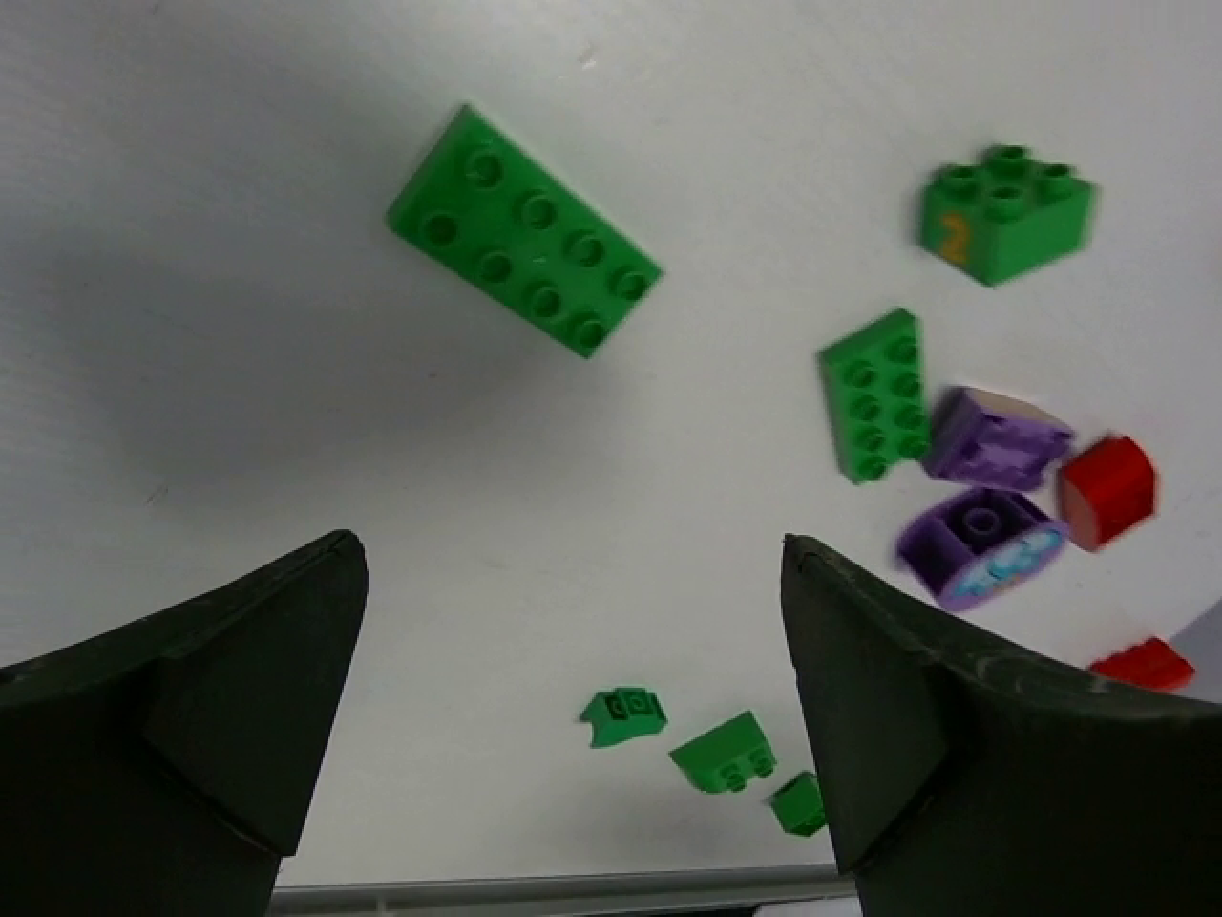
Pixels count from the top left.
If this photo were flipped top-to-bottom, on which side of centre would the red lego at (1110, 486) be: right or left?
right

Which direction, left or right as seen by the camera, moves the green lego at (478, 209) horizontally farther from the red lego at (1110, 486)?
left

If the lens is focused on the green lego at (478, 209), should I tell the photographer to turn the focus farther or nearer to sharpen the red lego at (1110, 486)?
farther

